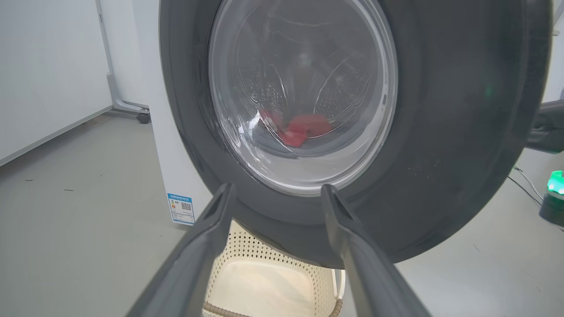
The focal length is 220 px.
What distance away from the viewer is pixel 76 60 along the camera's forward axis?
2.730 feet

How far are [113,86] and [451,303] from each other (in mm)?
1592

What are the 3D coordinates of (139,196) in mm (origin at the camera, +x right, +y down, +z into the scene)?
(-492, 86, 721)

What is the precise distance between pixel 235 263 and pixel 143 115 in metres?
0.998

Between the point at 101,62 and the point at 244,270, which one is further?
the point at 101,62

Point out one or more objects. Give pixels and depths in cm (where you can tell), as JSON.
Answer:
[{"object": "wheeled stand leg", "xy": [132, 110], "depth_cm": 114.4}, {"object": "green light", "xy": [556, 184]}]

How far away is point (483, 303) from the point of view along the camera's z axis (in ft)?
1.890

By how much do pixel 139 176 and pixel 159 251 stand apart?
0.370m

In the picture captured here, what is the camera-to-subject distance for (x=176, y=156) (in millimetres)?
481

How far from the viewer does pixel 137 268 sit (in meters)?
0.525

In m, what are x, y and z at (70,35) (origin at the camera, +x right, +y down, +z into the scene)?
(-0.833, -0.531, 0.779)

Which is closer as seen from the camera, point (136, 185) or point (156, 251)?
point (156, 251)

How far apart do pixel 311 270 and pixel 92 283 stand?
1.719ft

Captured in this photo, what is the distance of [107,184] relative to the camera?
0.747 metres

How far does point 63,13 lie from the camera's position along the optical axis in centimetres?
72.8

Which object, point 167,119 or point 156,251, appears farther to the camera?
point 156,251

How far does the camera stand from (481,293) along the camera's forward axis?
0.599 m

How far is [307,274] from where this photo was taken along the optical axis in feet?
1.846
